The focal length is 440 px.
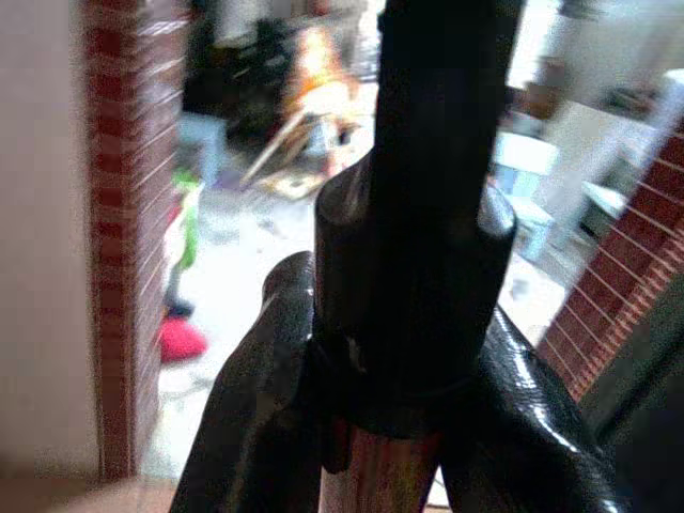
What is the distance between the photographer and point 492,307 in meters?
0.058

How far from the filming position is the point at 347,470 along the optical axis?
74 mm

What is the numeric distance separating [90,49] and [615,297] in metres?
0.986

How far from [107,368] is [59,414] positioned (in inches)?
6.53

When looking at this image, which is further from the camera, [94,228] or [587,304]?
[587,304]

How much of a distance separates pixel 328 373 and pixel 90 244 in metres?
0.709

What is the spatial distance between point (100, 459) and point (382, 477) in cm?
103.9

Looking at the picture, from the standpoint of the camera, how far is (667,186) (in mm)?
813

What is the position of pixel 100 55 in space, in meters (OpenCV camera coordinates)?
(-0.297, -0.244, 0.534)

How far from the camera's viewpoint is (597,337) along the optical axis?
89.8cm

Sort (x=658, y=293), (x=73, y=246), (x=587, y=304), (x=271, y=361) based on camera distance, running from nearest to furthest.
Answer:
1. (x=271, y=361)
2. (x=73, y=246)
3. (x=658, y=293)
4. (x=587, y=304)

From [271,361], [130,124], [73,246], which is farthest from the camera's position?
[73,246]

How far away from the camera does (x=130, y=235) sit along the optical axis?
2.144ft

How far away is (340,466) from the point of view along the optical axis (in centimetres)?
7.5

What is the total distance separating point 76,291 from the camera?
0.704 metres

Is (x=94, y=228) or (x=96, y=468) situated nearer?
(x=94, y=228)

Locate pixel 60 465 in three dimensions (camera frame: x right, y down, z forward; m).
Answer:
(-0.583, 0.436, 0.897)

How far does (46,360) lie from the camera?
77.5 centimetres

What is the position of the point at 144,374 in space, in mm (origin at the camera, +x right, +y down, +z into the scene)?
(-388, 236, 849)

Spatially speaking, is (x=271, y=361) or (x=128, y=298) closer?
(x=271, y=361)

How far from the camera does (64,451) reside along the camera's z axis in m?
0.881

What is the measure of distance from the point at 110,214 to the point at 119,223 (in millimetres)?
18

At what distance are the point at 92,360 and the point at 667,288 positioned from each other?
1.058m
